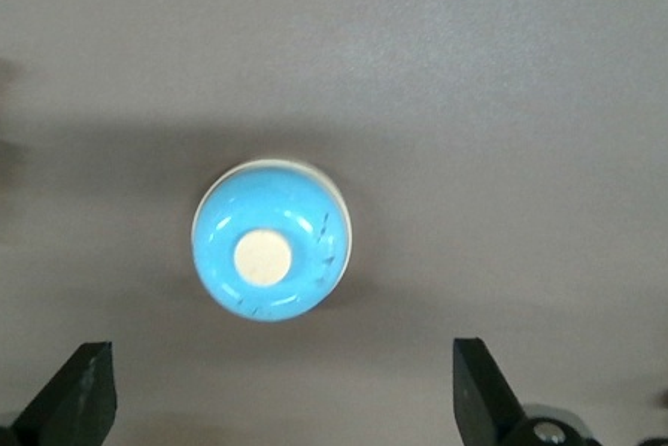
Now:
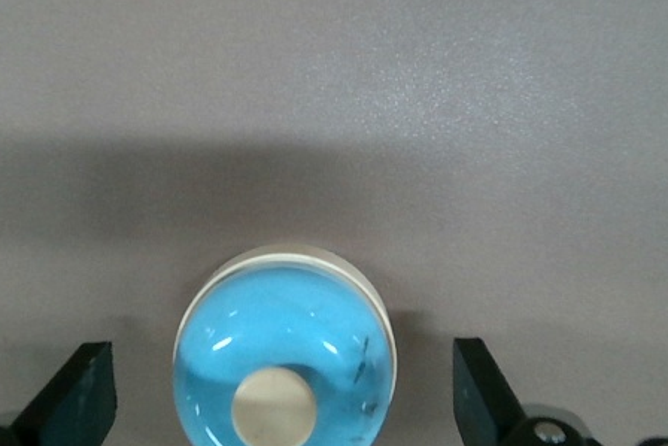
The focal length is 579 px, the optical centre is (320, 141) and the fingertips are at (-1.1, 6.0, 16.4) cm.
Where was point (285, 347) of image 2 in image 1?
[269, 218]
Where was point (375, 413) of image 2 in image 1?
[332, 263]
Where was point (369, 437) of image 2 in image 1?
[329, 280]
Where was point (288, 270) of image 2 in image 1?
[272, 171]
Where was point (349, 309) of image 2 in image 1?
[317, 197]
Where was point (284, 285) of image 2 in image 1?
[270, 178]
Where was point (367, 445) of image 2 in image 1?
[328, 287]
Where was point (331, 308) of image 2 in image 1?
[302, 194]
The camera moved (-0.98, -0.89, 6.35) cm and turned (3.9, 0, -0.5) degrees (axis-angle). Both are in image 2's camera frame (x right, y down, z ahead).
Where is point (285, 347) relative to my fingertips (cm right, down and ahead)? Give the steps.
Same point in image 1: (269, 218)
Lens distortion: small
Corrected for the turn = (269, 218) rotated by (-3.9, 0, 0.5) degrees = (268, 258)
Parallax in y = 258 - 347 = -89 px
Pixels from centre = 258 - 141 = 117 px
Depth = (focal length * move down - pixels from centre * move ahead) / parallax = (579 * (-0.89) - 117 * 6.35) / (-89) = (-515.31 - 742.95) / (-89) = -1258.26 / (-89) = 14.1 cm
Right of the camera = (x - centre x) * depth / focal length = (285 - 320) * 14.1 / 579 = -0.9 cm
Down from the camera = (y - centre y) * depth / focal length = (347 - 141) * 14.1 / 579 = 5.0 cm
Offset = (right, down, depth) - fingertips = (-0.9, 5.0, 14.1) - (-1.1, 6.0, 16.4) = (0.2, -1.0, -2.3) cm
Between the fingers? maybe
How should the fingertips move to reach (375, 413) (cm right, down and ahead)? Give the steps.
Same point in image 1: (332, 263)
Lens distortion: small
Corrected for the turn = (332, 263) rotated by (-3.9, 0, 0.5) degrees = (331, 305)
Parallax in y = 305 - 413 = -108 px
Pixels from centre = 305 - 141 = 164 px
Depth = (focal length * move down - pixels from centre * move ahead) / parallax = (579 * (-0.89) - 164 * 6.35) / (-108) = (-515.31 - 1041.4) / (-108) = -1556.71 / (-108) = 14.4 cm
Right of the camera = (x - centre x) * depth / focal length = (375 - 320) * 14.4 / 579 = 1.4 cm
Down from the camera = (y - centre y) * depth / focal length = (413 - 141) * 14.4 / 579 = 6.8 cm
Offset = (right, down, depth) - fingertips = (1.4, 6.8, 14.4) - (-1.1, 6.0, 16.4) = (2.5, 0.8, -2.0) cm
Between the fingers? maybe
